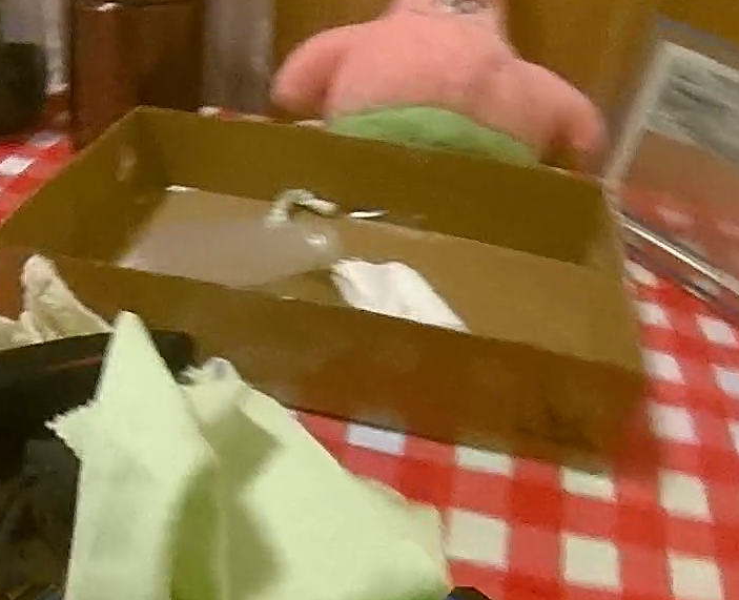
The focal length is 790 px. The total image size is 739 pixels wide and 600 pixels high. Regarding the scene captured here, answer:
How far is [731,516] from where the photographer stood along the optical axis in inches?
14.37

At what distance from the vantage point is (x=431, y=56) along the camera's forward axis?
20.61 inches

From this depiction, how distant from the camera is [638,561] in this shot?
33.4 cm

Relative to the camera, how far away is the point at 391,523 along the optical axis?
219 mm

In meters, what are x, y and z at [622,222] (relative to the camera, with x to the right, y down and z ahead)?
(0.190, -0.062, 0.569)

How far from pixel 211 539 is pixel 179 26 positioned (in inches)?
18.82

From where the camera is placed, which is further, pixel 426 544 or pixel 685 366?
pixel 685 366

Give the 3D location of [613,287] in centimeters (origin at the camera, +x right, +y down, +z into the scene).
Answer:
(14.1, -1.0, 44.1)

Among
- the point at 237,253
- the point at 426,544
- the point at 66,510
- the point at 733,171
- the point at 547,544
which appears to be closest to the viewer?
the point at 66,510

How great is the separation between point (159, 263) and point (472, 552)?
0.235 m

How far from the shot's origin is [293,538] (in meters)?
0.208

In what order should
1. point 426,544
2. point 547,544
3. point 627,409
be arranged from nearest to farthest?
point 426,544 → point 547,544 → point 627,409

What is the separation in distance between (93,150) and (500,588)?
1.175 ft

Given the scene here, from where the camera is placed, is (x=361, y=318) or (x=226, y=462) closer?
(x=226, y=462)

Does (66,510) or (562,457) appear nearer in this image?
(66,510)

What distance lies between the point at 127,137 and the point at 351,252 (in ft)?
0.578

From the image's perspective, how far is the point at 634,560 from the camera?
334 millimetres

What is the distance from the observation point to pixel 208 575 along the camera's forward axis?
17.7 cm

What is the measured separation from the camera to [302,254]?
0.459m

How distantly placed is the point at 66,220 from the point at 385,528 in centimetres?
31.7

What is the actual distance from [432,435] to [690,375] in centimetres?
18.8

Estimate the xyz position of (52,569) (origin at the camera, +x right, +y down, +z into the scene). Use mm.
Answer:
(-82, 70, 185)

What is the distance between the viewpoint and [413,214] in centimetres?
55.1
